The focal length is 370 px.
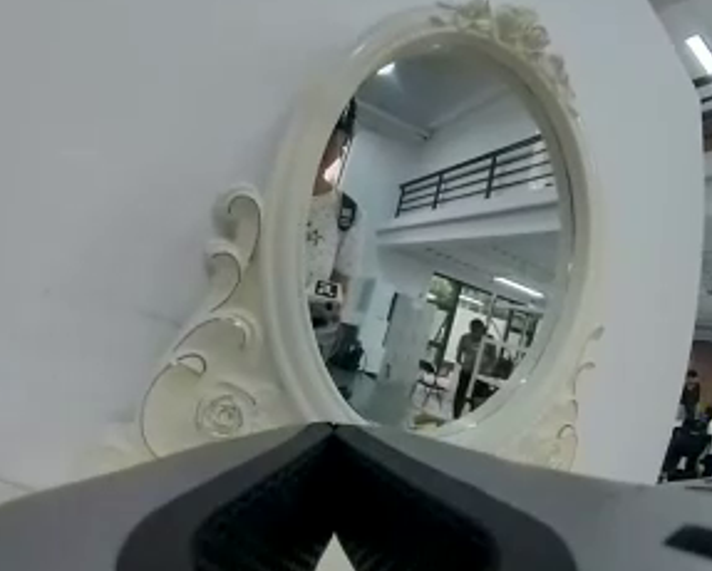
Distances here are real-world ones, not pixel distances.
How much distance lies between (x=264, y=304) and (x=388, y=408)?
220 mm

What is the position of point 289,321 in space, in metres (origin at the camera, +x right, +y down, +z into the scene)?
(-0.069, 0.038, 0.382)

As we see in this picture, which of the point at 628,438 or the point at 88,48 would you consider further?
the point at 628,438

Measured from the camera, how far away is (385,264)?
472 millimetres

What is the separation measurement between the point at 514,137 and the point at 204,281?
50.5 cm

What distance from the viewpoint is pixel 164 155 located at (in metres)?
0.376

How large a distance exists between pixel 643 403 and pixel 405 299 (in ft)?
2.285

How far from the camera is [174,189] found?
38.4cm

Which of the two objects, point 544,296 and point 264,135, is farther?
point 544,296

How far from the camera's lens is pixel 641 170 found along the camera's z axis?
27.54 inches

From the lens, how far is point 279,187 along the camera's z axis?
14.61 inches

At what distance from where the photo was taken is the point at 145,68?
14.03 inches

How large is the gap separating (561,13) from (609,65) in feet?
0.547

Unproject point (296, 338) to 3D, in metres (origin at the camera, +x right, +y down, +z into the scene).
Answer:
(-0.062, 0.056, 0.387)

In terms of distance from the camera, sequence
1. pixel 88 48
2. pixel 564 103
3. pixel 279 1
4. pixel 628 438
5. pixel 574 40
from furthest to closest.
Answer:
pixel 628 438
pixel 574 40
pixel 564 103
pixel 279 1
pixel 88 48

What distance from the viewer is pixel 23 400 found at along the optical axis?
0.334m

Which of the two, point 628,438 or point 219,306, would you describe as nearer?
point 219,306

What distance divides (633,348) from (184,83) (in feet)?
3.068

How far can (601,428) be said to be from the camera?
26.25 inches

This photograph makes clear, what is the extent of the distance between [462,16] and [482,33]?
0.041 metres

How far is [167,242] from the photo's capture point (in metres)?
0.386

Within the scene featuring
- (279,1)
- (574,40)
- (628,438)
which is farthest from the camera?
(628,438)

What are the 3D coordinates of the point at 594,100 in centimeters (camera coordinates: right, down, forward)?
(48.2, -35.8, 62.8)
